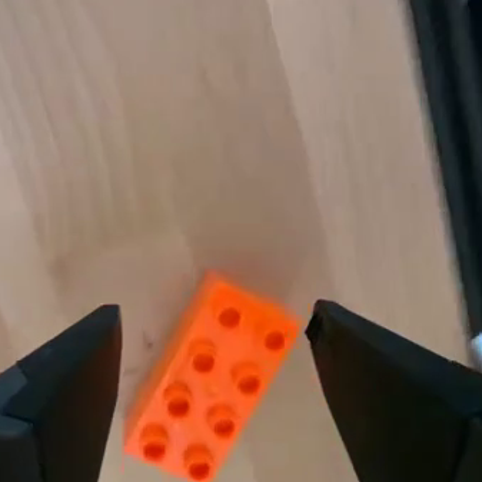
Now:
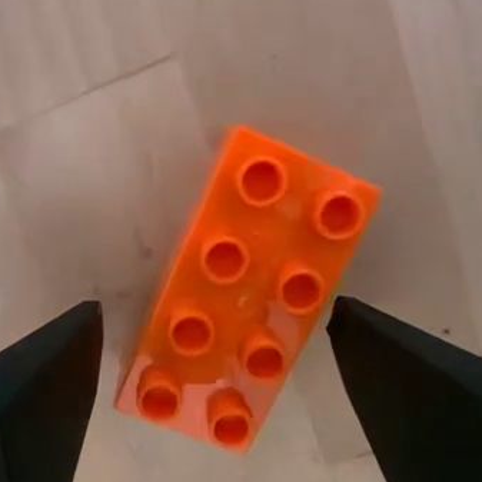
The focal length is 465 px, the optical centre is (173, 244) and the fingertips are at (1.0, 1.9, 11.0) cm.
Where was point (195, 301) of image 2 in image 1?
[183, 387]
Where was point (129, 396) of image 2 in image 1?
[134, 443]
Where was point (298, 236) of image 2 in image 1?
[250, 352]
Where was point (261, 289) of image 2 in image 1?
[225, 383]
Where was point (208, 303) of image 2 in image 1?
[191, 389]
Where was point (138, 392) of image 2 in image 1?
[140, 441]
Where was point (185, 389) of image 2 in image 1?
[171, 442]
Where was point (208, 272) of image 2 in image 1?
[193, 369]
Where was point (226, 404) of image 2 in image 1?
[197, 454]
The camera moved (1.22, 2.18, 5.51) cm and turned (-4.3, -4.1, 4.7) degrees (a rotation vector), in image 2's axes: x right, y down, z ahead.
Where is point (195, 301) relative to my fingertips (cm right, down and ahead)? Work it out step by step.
Match in image 1: (183, 387)
Lens distortion: small
With the camera's turn undone = (183, 387) rotated by (4.3, 4.1, -4.7) degrees = (226, 348)
Shift in y = 348 - 301 = 47 px
Pixels from centre = 348 - 244 = 104 px
Depth = (focal length * move down - pixels from centre * move ahead) / shift = (465 * 2.18 - 104 * 5.51) / 47 = (1013.7 - 573.04) / 47 = 440.66 / 47 = 9.4 cm
Right of the camera = (x - centre x) * depth / focal length = (195 - 173) * 9.4 / 465 = 0.4 cm
Down from the camera = (y - centre y) * depth / focal length = (301 - 244) * 9.4 / 465 = 1.2 cm
From the fingertips = (right, down, depth) - fingertips = (0.4, 1.2, 9.4) - (1.0, 1.9, 11.0) = (-0.6, -0.7, -1.6) cm
Is that point where the fingertips would close? maybe
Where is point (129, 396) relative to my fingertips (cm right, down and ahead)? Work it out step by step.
Match in image 1: (134, 443)
Lens distortion: small
With the camera's turn undone = (134, 443) rotated by (4.3, 4.1, -4.7) degrees = (182, 404)
Shift in x = 182 - 129 = 53 px
Pixels from centre = 182 - 173 = 9 px
Depth = (focal length * move right - pixels from centre * move ahead) / shift = (465 * 1.22 - 9 * 5.51) / 53 = (567.3 - 49.59) / 53 = 517.71 / 53 = 9.8 cm
Right of the camera = (x - centre x) * depth / focal length = (129 - 173) * 9.8 / 465 = -0.9 cm
Down from the camera = (y - centre y) * depth / focal length = (396 - 244) * 9.8 / 465 = 3.2 cm
From the fingertips = (right, down, depth) - fingertips = (-0.9, 3.2, 9.8) - (1.0, 1.9, 11.0) = (-1.9, 1.3, -1.2) cm
Is that point where the fingertips would close? yes
